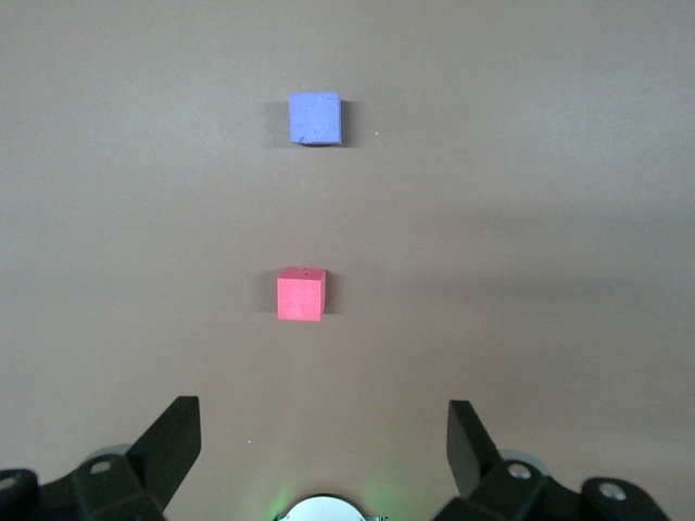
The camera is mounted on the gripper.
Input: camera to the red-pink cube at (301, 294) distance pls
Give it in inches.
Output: ~22.6 in
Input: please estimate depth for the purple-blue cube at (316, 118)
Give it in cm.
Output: ~52.1 cm
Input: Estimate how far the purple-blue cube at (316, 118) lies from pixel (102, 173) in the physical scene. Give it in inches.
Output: ~13.0 in
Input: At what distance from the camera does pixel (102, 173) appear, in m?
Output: ~0.602 m
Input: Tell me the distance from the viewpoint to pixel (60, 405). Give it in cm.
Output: ~69.4 cm
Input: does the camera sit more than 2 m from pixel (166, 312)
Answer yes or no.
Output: no
